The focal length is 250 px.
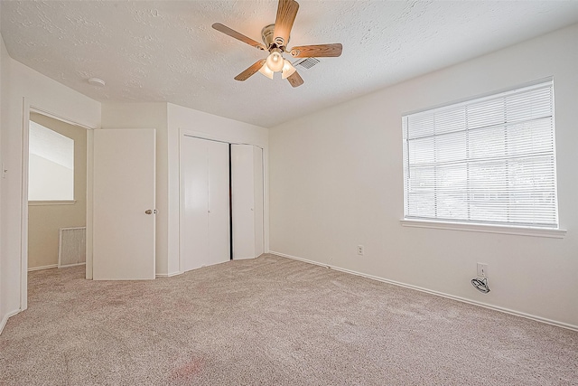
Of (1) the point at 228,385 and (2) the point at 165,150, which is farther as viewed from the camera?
(2) the point at 165,150

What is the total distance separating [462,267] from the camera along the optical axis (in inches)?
102

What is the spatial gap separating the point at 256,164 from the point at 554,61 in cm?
384

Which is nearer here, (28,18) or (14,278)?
(28,18)

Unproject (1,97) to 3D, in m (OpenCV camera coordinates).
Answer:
(-2.40, -0.80, 2.12)

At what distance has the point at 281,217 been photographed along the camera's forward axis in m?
4.64

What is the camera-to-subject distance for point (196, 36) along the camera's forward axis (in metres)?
2.07

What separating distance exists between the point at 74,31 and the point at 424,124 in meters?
3.41

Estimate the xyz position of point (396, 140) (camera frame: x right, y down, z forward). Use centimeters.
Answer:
(131, -63, 306)

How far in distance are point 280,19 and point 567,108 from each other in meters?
2.38

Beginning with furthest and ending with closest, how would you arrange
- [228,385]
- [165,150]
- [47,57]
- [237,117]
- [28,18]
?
1. [237,117]
2. [165,150]
3. [47,57]
4. [28,18]
5. [228,385]

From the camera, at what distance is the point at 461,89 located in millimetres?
2576

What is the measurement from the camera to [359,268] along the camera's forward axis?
345 cm

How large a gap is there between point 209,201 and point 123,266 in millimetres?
1457

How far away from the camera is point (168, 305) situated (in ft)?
8.34

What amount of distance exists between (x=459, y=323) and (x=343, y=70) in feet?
8.51

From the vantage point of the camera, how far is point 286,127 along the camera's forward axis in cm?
451

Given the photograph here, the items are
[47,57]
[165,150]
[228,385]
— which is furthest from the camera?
[165,150]

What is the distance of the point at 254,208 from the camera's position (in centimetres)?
461

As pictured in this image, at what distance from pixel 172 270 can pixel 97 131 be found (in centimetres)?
209

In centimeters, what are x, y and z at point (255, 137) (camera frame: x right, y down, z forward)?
(-62, -102, 468)

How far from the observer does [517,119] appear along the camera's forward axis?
2328 mm

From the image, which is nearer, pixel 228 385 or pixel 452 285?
pixel 228 385
